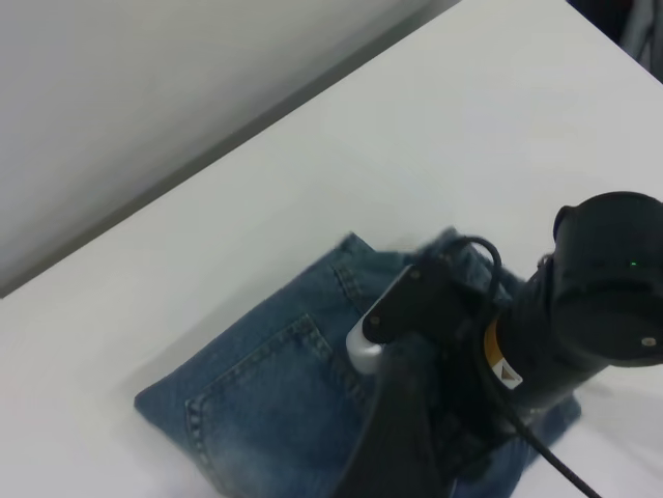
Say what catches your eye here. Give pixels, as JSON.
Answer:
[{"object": "pale wall", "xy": [156, 94]}, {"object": "pants", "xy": [258, 405]}]

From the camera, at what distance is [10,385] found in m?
0.472

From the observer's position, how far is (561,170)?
0.558m

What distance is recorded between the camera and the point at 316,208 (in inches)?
21.42

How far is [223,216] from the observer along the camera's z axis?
0.536 m

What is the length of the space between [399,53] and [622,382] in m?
0.353

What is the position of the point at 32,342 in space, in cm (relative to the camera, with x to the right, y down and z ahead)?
(-23.2, 6.6, 48.7)

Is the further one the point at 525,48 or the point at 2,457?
the point at 525,48

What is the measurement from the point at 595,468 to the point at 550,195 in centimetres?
22.2

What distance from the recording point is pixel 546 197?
545mm

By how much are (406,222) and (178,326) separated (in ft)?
0.668

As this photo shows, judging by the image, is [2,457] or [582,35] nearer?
[2,457]

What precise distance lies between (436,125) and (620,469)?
12.49 inches

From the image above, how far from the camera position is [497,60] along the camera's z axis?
0.607m

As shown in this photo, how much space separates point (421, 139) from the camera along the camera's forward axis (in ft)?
1.873

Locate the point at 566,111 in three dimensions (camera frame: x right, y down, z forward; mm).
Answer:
(208, -133, 585)

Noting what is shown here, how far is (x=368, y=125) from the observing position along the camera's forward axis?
58.2 cm
